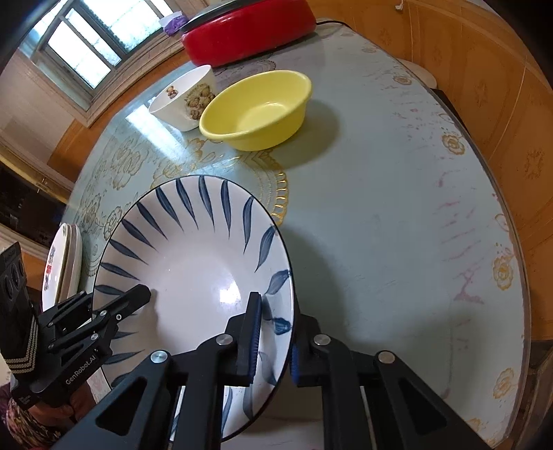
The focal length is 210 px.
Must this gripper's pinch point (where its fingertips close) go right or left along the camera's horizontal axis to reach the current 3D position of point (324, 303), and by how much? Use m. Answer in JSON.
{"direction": "right", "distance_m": 0.033}

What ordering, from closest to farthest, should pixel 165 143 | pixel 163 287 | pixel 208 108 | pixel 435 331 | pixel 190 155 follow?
1. pixel 435 331
2. pixel 163 287
3. pixel 208 108
4. pixel 190 155
5. pixel 165 143

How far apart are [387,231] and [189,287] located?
15.7cm

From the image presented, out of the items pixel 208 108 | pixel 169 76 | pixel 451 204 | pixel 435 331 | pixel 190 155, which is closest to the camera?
pixel 435 331

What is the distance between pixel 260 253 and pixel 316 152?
0.363ft

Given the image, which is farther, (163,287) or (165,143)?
(165,143)

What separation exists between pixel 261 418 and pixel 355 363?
0.103 metres

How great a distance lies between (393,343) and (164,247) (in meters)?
0.191

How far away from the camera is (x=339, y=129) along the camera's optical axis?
0.177 meters

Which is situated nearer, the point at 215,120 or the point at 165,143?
the point at 215,120

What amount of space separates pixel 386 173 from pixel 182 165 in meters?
0.227

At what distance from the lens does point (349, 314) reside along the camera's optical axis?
0.124 m

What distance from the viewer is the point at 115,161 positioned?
1.169 ft

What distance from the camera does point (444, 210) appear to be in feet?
0.395

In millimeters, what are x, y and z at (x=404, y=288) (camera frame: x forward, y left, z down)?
(116, -86, 31)

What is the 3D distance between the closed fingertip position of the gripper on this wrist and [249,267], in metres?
0.026

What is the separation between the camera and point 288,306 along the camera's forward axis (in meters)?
0.090

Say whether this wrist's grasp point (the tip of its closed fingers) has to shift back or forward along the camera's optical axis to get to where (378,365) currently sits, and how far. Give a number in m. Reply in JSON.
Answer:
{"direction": "back", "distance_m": 0.067}

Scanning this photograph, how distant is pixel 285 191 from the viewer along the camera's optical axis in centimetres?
17.1

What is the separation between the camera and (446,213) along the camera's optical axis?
0.119 meters

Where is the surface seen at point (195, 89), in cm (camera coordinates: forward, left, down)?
(20.0, 9.4, -18.6)

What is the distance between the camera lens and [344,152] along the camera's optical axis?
0.544 ft

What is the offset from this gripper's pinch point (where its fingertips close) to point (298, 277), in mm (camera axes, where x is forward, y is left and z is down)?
(14, -17, -12)

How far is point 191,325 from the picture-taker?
0.493 feet

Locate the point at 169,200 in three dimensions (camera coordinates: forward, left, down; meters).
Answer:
(0.151, 0.081, -0.031)

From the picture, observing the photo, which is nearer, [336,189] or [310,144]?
[336,189]

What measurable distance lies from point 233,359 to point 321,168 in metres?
0.154
